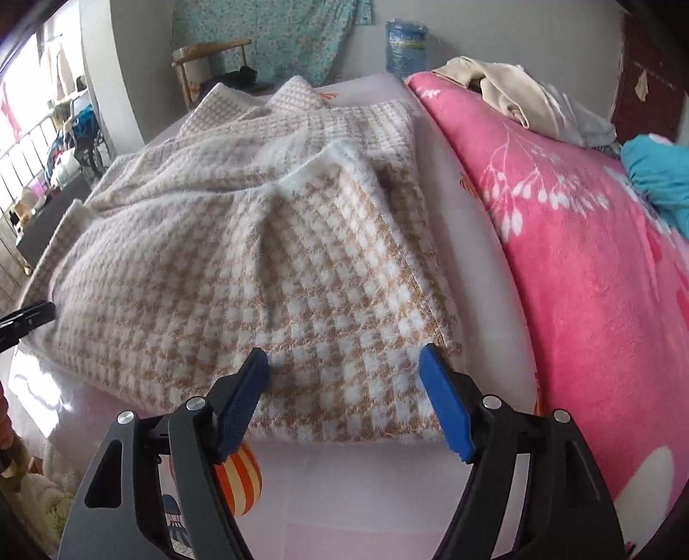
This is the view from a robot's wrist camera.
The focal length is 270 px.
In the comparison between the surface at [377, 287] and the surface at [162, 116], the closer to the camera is the surface at [377, 287].
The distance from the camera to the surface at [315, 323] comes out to 13.4 centimetres.
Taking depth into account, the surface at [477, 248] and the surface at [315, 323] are 11.9 centimetres apart.
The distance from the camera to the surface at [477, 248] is 16.3 centimetres.
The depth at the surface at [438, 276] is 14.0 centimetres.
